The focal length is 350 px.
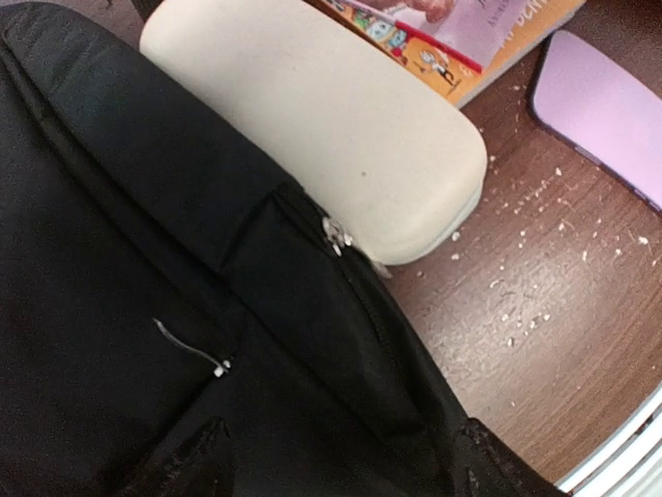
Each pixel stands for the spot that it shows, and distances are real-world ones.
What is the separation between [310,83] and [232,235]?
0.065 m

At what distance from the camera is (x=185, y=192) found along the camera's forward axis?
0.355ft

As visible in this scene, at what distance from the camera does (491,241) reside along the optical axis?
159mm

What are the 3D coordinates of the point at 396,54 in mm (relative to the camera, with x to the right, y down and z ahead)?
(26, -94, 141)

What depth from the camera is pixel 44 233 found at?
106 mm

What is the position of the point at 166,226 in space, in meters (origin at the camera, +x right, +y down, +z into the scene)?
(-0.060, -0.011, 0.110)

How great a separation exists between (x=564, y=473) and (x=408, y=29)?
262 millimetres

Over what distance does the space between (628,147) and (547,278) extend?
0.309 ft

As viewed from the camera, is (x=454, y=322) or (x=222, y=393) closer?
(x=222, y=393)

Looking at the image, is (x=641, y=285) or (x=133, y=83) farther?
(x=641, y=285)

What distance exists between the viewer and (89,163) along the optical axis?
114 millimetres

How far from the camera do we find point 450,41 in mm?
132

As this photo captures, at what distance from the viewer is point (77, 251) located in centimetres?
11.1

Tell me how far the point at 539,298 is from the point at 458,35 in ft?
0.438

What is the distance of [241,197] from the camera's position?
10.6cm

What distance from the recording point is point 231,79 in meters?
0.124

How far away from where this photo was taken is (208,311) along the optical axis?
0.363 feet

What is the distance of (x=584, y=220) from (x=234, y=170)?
6.75 inches

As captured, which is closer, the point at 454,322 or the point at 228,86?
the point at 228,86

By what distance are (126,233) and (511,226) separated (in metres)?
0.171

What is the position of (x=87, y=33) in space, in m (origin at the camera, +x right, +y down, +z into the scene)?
(-0.124, -0.111, 0.116)
